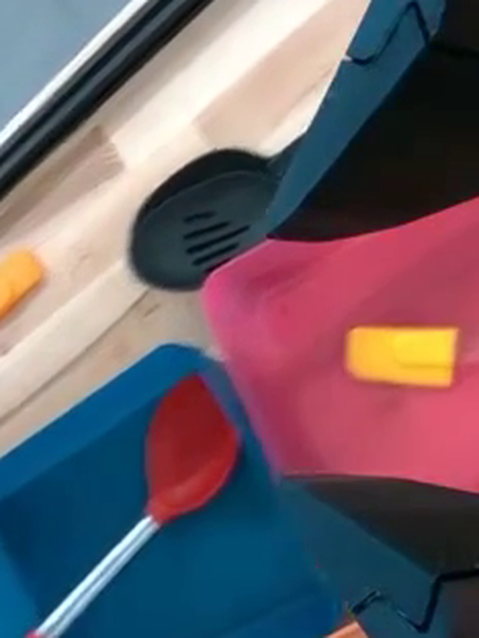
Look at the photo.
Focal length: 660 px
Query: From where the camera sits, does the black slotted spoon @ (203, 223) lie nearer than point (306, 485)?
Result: No.
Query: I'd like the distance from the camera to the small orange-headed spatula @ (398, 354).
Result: About 39.3 cm.
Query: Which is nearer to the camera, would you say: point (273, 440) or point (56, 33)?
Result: Point (273, 440).
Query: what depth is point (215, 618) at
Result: About 43.1 cm.
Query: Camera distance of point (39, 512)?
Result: About 48.1 cm.
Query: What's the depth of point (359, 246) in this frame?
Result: About 41.5 cm.
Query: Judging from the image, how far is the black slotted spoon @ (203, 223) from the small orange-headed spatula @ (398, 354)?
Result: About 14.4 cm.
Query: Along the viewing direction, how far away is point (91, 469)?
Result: About 46.6 cm.
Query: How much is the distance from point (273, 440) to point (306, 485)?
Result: About 29.0 cm.
